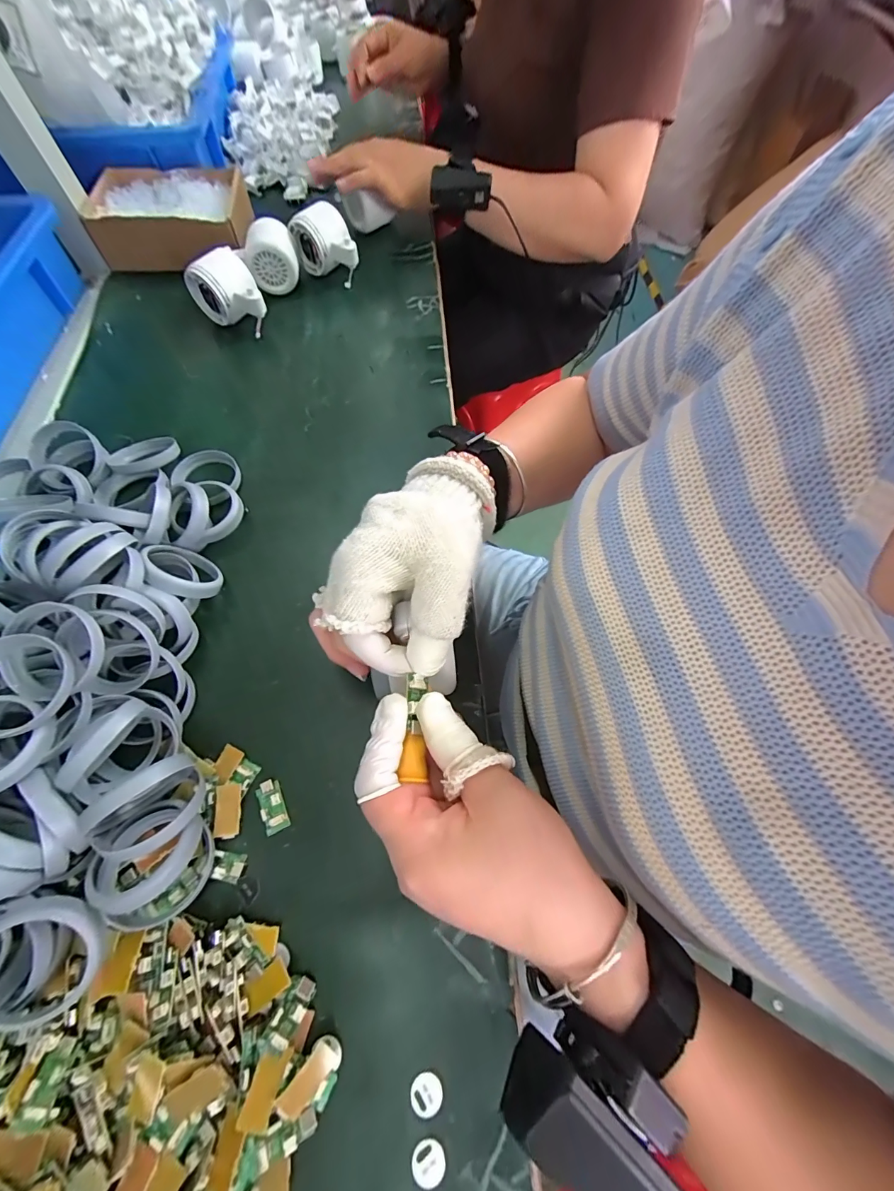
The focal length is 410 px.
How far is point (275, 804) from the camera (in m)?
0.274
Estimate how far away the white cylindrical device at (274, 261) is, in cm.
47.8
